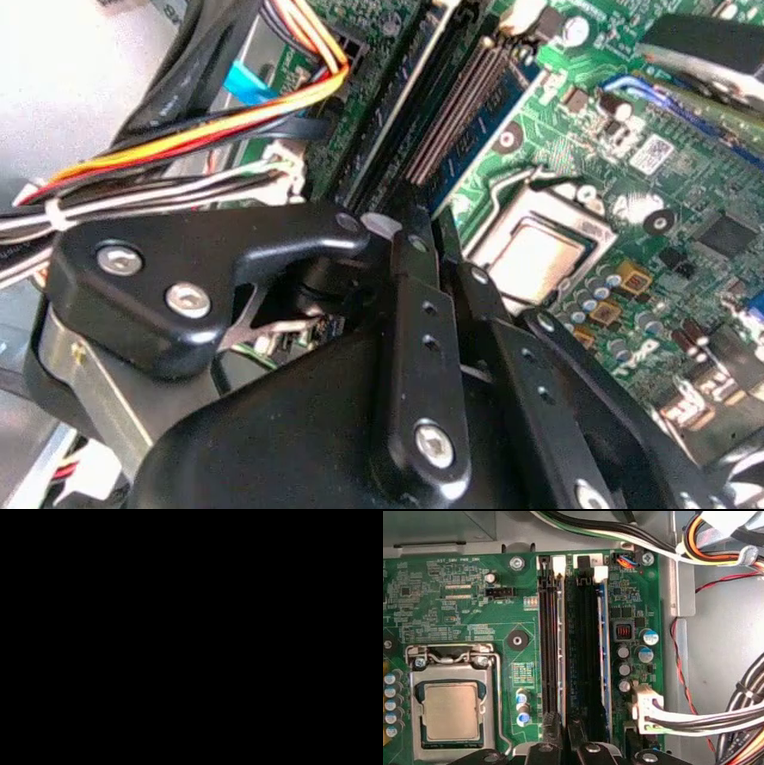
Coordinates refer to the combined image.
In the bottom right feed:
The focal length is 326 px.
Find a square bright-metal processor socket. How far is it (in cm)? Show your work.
Location: (450, 709)
Edges: (411, 704), (492, 700)
Apparent size = √((492 - 411)² + (704 - 700)²) = 81 px
Physical size ≈ 4.6 cm
Depth = focal length × physical size / apparent size = 326 × 4.6 / 81 = 18.5 cm
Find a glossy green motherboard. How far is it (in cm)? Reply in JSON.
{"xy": [431, 586], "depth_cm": 18.6}
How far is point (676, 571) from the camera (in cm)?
18.6
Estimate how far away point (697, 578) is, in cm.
19.1
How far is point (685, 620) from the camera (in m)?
0.192
